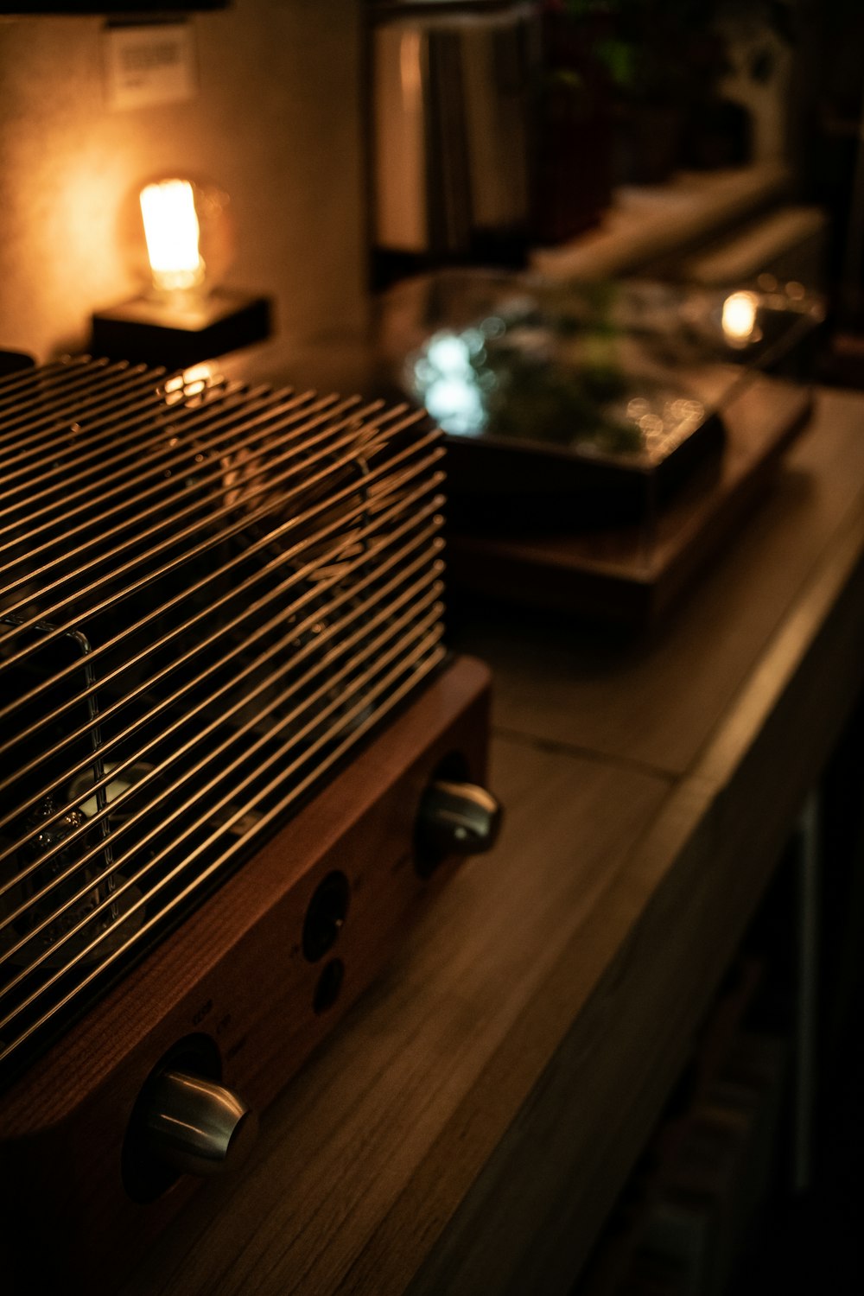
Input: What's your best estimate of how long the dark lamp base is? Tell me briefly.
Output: Roughly 0.14 m.
